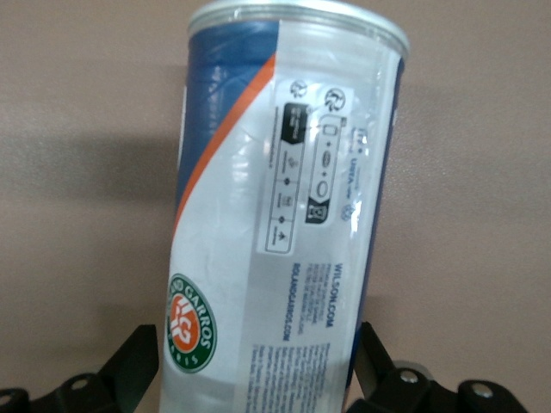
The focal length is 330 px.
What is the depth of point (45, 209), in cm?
15.7
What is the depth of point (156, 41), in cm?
14.7
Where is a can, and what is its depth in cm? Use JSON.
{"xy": [294, 79], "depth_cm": 9.0}
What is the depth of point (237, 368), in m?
0.10
